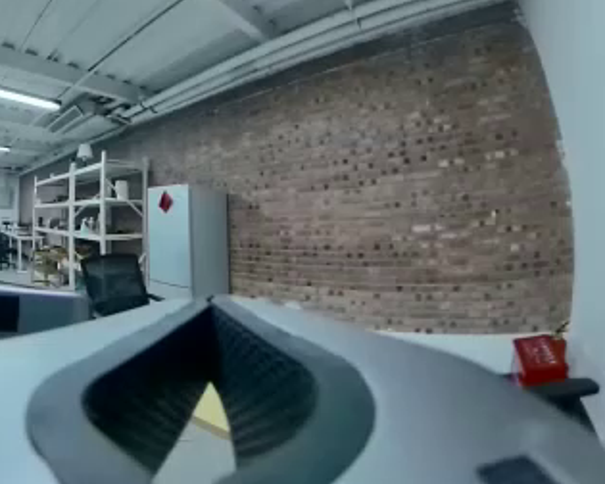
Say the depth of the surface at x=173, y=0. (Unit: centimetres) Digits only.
143

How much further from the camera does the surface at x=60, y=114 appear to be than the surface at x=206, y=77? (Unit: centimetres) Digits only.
65

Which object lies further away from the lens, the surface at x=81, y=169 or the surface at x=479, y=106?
surface at x=81, y=169

